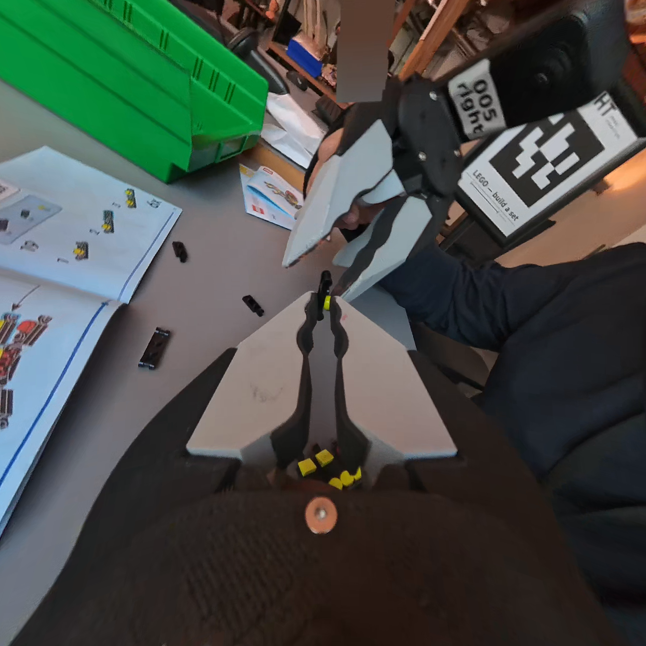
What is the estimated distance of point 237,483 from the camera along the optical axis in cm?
5.8

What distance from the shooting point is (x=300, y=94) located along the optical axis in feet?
3.30

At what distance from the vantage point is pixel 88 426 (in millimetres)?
129

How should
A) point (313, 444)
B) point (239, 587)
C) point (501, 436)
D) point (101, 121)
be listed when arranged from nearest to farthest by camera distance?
1. point (239, 587)
2. point (501, 436)
3. point (313, 444)
4. point (101, 121)

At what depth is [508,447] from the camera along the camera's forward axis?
0.07m

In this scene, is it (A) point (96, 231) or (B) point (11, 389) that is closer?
(B) point (11, 389)

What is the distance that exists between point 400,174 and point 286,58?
2531 millimetres

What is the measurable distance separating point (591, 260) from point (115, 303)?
478 millimetres

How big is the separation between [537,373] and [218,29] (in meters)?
0.90

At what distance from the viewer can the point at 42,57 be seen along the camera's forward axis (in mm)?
224

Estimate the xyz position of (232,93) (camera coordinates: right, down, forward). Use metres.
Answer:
(-0.125, -0.315, 0.378)

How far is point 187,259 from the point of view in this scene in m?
0.23

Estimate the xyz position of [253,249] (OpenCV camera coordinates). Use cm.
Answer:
(-7.4, -7.7, 29.2)

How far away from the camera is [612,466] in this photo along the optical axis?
8.60 inches

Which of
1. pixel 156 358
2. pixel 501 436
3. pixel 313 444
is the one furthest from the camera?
pixel 313 444

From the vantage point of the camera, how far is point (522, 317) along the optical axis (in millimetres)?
354

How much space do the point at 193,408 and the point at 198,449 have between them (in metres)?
0.01

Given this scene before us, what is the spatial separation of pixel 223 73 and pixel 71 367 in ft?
1.41

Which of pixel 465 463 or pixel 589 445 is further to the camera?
pixel 589 445

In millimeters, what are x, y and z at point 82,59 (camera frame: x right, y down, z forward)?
(-191, -210, 219)

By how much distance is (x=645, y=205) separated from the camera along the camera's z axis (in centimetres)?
295.5

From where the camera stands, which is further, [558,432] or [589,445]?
[558,432]

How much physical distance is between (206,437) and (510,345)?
1.226 feet
